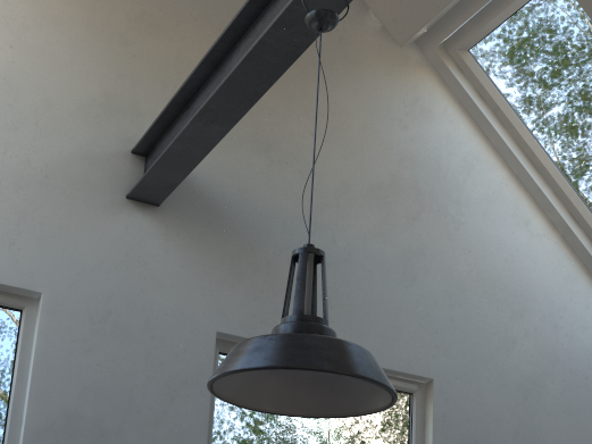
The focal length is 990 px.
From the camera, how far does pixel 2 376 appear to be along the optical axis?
3432 mm

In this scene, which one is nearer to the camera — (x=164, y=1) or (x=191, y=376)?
(x=191, y=376)

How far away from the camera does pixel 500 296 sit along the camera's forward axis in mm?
4520

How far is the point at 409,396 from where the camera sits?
4.20 m

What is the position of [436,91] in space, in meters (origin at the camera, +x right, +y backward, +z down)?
(0.63, -4.76, -0.57)

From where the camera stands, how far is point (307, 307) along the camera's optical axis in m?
2.35

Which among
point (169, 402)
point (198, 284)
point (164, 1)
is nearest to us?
point (169, 402)

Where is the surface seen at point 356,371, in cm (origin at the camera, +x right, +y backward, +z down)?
(13, -211, 31)

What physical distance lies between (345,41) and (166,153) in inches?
55.7

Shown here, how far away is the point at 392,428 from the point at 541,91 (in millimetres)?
1617

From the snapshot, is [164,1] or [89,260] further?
[164,1]

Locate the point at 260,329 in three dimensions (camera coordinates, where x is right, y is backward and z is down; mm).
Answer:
(-135, -3897, 419)

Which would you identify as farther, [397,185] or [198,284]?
[397,185]

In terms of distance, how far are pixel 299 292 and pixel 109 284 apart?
151 centimetres

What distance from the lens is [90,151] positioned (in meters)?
3.82

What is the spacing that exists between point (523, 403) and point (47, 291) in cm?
211

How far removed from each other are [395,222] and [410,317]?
0.42 metres

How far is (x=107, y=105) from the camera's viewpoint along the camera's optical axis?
393 cm

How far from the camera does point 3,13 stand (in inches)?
152

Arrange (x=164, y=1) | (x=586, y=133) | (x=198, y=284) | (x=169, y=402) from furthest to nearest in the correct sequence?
(x=586, y=133), (x=164, y=1), (x=198, y=284), (x=169, y=402)

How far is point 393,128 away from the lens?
180 inches

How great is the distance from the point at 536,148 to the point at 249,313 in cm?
165

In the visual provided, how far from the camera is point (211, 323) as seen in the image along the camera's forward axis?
3807mm
